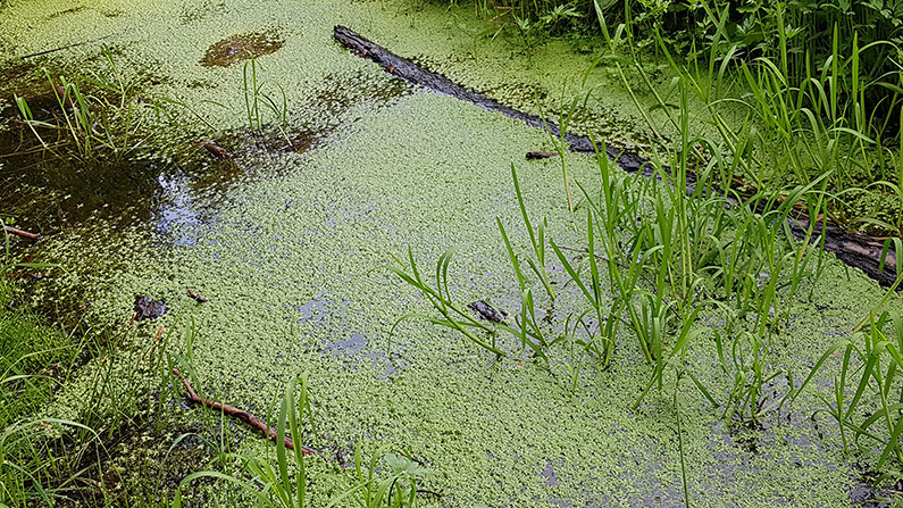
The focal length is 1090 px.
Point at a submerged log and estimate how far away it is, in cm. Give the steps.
Position in the image: (477, 98)
Edge pixels: (332, 33), (644, 165)
Span in the image = sqrt((644 - 332)**2 + (165 - 33)**2) = 339 px
Physical span ~ 120.5 cm
Depth = focal length * physical span / span in the image = 1090 * 120.5 / 339 = 387.4 cm
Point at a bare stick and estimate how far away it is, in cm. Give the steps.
Position in the image: (241, 416)
Edge pixels: (172, 371), (317, 456)
Span in the image = sqrt((317 - 172)**2 + (456 - 371)**2) = 168 px
Physical span ~ 39.4 cm
Depth = focal length * physical span / span in the image = 1090 * 39.4 / 168 = 255.6 cm
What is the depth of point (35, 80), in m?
4.135
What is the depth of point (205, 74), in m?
4.057
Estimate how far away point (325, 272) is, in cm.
297.0
